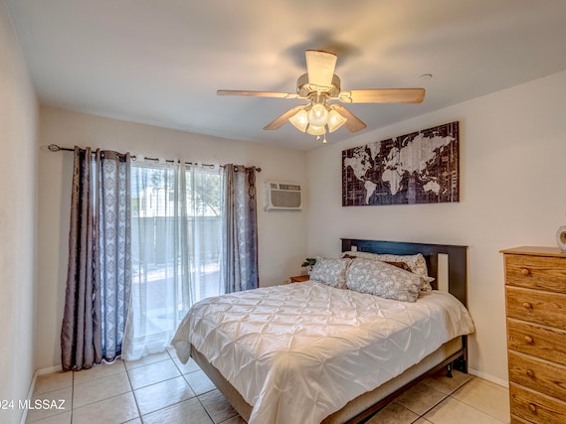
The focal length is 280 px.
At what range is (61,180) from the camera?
9.29 ft

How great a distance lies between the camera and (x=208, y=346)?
2.08m

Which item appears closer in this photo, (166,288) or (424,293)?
(424,293)

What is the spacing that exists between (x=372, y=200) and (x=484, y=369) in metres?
1.94

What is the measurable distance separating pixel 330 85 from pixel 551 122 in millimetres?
1802

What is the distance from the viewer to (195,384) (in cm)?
251

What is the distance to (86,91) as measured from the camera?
2435mm

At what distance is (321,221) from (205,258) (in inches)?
67.4

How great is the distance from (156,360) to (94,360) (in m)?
0.55

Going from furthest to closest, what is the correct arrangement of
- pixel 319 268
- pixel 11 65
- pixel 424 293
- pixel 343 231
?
pixel 343 231
pixel 319 268
pixel 424 293
pixel 11 65

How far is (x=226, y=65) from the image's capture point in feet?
6.48

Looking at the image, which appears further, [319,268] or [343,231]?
[343,231]

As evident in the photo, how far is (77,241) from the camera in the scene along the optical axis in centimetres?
279

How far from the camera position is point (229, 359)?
1.83 meters

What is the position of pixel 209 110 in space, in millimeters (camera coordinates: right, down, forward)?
(-709, -987, 2808)

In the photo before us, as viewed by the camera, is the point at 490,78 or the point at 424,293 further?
the point at 424,293

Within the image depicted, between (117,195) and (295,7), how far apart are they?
8.14 ft

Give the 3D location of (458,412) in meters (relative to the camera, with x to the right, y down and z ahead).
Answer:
(1.28, 1.47, 2.02)

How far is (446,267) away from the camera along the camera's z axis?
8.75 feet

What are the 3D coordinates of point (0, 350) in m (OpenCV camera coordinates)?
(-1.35, 0.66, 1.43)

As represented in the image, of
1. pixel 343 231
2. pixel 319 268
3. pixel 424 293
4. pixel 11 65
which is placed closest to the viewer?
pixel 11 65

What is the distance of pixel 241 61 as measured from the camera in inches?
75.6

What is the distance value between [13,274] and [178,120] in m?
1.98
